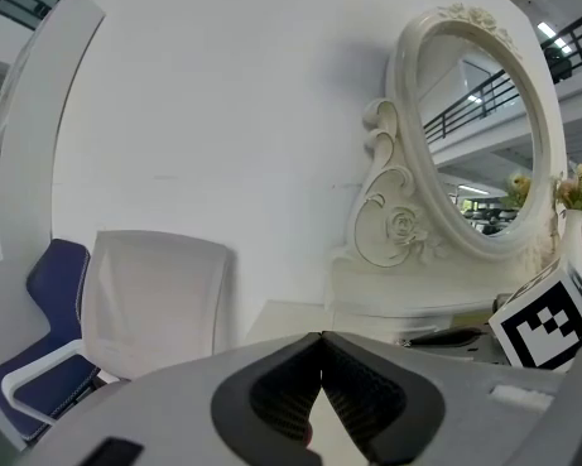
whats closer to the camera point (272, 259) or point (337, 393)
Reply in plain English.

Closer: point (337, 393)

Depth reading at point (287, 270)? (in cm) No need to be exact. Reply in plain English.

Point (287, 270) sits about 39 cm away.

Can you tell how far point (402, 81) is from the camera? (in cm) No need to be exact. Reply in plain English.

Around 26 cm.

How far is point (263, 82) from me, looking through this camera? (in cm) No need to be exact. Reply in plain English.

35 cm from the camera.

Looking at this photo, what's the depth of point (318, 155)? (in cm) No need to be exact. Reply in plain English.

Roughly 36 cm from the viewpoint.

